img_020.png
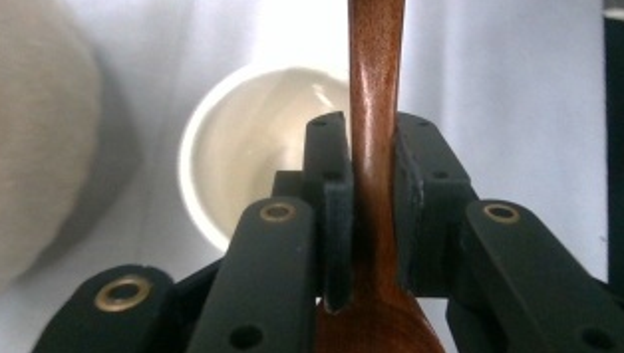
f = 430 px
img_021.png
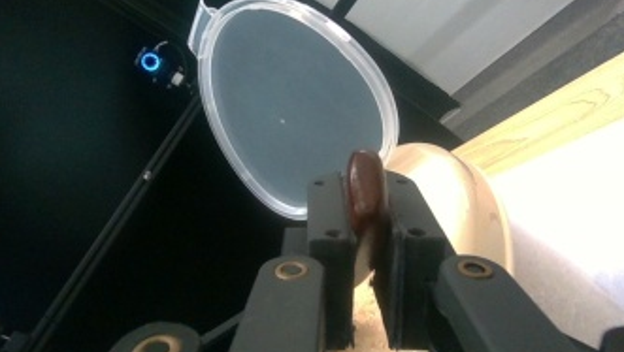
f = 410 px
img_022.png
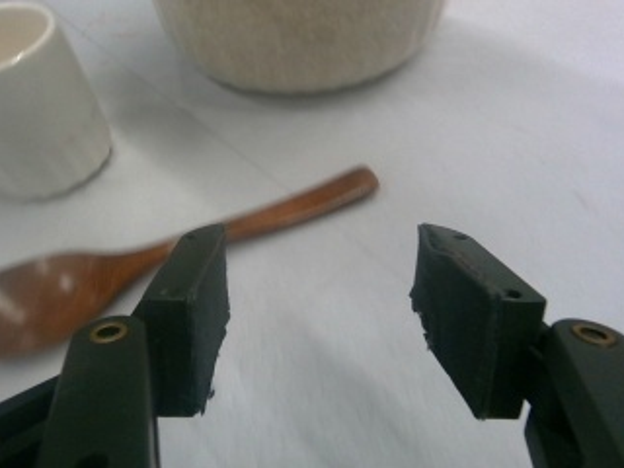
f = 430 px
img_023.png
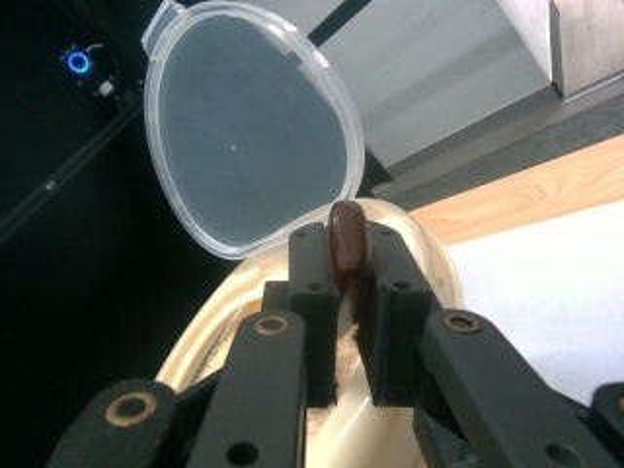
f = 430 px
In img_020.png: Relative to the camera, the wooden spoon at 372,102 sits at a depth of 9.2 cm.
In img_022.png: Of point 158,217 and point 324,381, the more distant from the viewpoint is point 158,217.
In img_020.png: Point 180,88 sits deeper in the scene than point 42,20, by 5.6 cm.
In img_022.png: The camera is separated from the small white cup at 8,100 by 15.5 cm.
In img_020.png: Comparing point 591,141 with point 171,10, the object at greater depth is point 171,10.
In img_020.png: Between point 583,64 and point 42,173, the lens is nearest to point 42,173.
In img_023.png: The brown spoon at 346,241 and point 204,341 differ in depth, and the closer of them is the brown spoon at 346,241.
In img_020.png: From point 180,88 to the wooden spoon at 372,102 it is 13.9 cm.
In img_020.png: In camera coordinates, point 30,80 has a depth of 13.9 cm.
